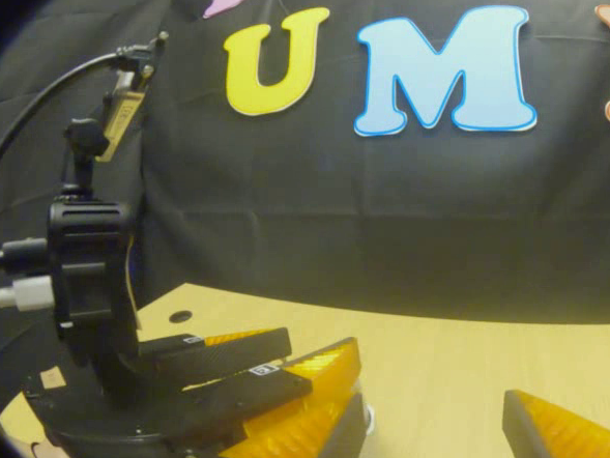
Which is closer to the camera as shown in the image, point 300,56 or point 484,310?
point 484,310

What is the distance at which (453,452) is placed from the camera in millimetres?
251

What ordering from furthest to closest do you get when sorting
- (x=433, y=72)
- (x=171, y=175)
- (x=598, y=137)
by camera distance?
1. (x=171, y=175)
2. (x=433, y=72)
3. (x=598, y=137)

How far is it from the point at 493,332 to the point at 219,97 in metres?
0.93

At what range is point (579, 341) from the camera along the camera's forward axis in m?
0.36

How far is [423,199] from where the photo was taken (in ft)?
2.02

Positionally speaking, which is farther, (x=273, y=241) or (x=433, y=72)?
(x=273, y=241)

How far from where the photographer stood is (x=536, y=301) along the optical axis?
1.713 ft

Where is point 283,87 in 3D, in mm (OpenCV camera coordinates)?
(-85, -391, 770)

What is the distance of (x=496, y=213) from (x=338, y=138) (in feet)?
1.25

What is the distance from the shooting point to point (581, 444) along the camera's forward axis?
58 millimetres

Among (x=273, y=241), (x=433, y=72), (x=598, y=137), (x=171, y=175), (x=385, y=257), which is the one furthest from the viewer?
(x=171, y=175)

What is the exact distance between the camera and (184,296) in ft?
2.58

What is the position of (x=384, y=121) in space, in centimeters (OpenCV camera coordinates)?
(14.7, -25.0, 63.7)

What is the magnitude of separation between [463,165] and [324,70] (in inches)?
16.10

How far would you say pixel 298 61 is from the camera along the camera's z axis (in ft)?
2.41

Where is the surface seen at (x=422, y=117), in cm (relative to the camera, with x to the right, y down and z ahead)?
(20.9, -24.9, 58.6)

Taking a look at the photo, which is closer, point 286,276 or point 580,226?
point 580,226

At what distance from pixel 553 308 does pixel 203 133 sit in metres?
1.02

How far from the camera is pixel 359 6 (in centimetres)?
62.1

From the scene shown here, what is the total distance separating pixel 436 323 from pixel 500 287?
169mm

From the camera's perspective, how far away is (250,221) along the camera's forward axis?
0.88 metres

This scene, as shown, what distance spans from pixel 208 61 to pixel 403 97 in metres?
0.64
